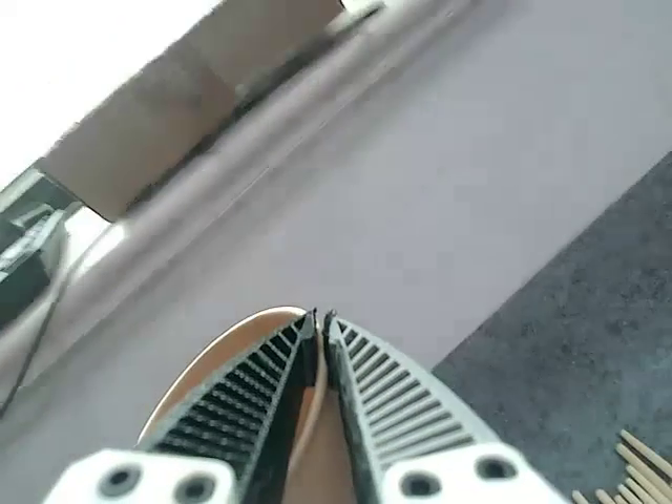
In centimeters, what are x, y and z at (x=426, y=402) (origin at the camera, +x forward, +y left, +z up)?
(9.3, -1.8, -3.0)

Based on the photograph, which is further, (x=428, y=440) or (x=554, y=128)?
(x=554, y=128)

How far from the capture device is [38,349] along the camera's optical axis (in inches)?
11.01

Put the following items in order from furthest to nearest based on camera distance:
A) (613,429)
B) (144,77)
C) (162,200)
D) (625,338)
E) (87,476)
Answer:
(625,338), (613,429), (162,200), (144,77), (87,476)

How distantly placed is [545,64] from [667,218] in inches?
6.61

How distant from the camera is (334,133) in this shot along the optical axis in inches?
12.14

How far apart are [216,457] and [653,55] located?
1.417ft

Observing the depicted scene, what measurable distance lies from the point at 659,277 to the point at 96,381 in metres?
0.41

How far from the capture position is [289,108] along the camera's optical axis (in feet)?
0.91

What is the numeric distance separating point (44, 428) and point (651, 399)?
0.40m

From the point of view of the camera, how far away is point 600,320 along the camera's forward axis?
0.36m

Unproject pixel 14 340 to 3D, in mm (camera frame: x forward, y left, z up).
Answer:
(268, 181, -51)

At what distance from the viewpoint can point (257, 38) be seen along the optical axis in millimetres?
271

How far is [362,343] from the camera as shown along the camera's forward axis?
11.9 cm

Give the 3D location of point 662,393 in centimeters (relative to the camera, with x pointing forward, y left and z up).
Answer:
(30.3, -20.8, -9.1)

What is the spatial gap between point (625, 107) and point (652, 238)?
0.353ft

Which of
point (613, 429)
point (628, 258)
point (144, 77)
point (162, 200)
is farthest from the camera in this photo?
point (628, 258)

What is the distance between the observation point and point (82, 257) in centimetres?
28.4

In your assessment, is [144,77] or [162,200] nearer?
[144,77]

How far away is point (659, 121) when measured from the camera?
39.5 centimetres

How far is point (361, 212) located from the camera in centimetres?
34.2

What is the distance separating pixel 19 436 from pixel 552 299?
1.345ft

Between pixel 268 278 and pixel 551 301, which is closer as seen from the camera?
pixel 268 278
